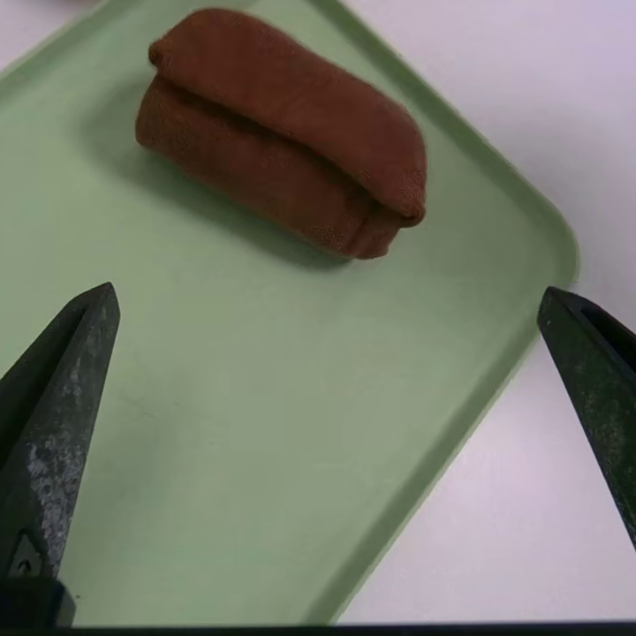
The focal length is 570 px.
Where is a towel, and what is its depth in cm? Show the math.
Location: (287, 124)
Edge pixels: (149, 54), (424, 208)
Apparent size = √((424 − 149)² + (208 − 54)²) = 315 px
Real size ≈ 12.1 cm
Distance from the camera = focal length × real size / apparent size = 570 × 12.1 / 315 = 21.9 cm
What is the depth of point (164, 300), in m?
0.258
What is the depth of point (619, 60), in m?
0.358
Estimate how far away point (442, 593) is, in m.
0.263
